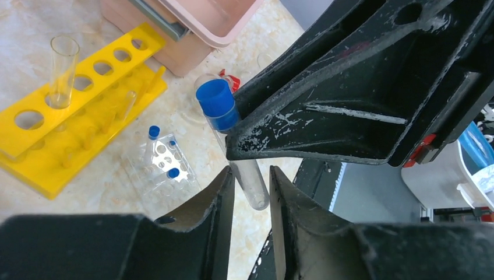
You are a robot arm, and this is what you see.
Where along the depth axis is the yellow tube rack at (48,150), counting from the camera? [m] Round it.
0.30 meters
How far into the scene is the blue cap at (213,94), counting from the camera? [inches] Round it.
4 inches
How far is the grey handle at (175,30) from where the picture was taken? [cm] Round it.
34 centimeters
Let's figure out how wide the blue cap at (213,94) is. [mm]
12 millimeters
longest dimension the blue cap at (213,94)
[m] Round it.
0.02 meters
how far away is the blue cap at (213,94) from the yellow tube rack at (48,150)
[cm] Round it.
32 centimeters
